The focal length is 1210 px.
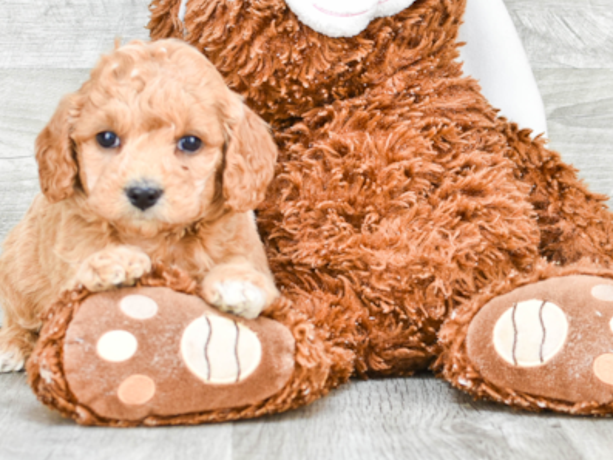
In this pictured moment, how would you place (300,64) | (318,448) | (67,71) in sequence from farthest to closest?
1. (67,71)
2. (300,64)
3. (318,448)

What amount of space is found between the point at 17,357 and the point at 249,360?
288mm

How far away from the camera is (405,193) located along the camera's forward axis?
104 centimetres

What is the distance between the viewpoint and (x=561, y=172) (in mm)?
1144

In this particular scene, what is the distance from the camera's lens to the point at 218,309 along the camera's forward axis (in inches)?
35.8

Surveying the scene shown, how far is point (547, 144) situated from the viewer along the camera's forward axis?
1219 millimetres

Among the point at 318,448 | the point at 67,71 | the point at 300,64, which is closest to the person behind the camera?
the point at 318,448

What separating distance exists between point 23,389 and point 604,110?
71 centimetres

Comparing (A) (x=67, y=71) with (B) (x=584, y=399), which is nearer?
(B) (x=584, y=399)

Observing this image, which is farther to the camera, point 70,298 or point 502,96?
point 502,96

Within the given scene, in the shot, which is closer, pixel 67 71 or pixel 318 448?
pixel 318 448

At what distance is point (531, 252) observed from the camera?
1063 millimetres

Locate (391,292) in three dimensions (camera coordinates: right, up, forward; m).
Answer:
(0.07, -0.05, 1.03)

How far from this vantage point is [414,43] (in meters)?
1.07

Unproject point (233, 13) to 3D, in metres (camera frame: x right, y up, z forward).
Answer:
(-0.06, 0.18, 1.02)

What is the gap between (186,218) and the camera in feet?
3.00

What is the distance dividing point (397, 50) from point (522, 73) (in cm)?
17

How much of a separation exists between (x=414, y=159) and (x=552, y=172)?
6.6 inches

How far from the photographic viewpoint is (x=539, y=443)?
0.89m

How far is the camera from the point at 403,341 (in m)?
1.05

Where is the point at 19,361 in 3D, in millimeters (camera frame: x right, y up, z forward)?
(-262, -120, 1088)

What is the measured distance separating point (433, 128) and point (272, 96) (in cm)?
14

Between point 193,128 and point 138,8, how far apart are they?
43 cm
